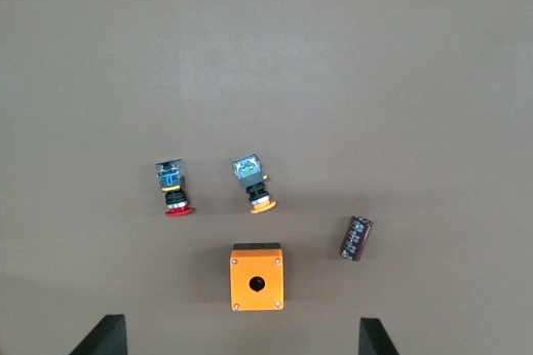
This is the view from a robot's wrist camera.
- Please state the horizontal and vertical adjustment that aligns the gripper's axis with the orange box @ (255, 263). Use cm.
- left by 1.0 cm, down by 9.3 cm
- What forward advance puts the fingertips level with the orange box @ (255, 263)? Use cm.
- 37.1 cm
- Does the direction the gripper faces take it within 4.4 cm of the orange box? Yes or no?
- no
